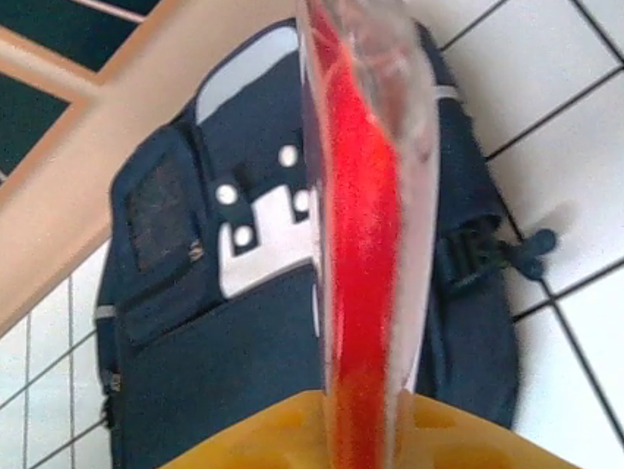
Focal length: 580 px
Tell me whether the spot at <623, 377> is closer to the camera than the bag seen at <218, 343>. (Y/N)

Y

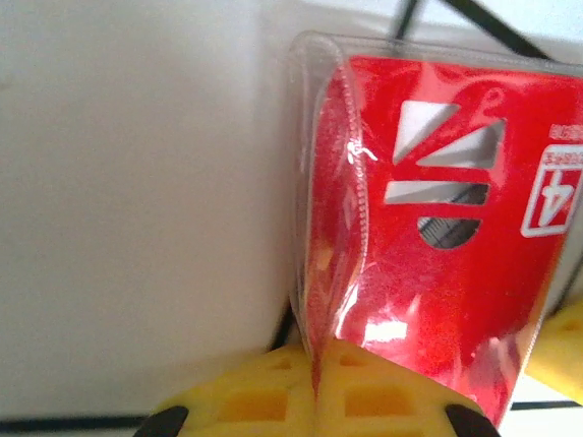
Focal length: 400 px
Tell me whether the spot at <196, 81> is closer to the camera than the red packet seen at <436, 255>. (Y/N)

Y

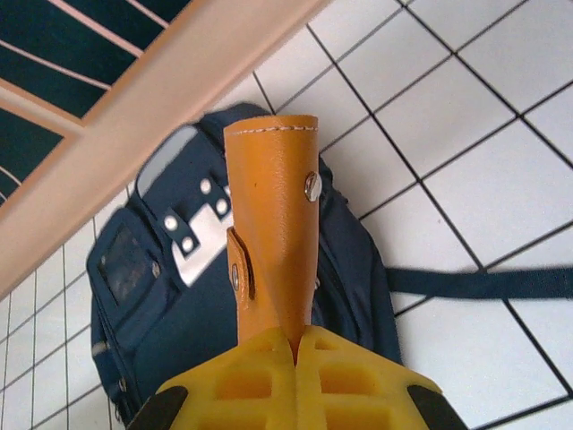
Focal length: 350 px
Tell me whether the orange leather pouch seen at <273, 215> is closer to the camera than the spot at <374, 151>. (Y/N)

Y

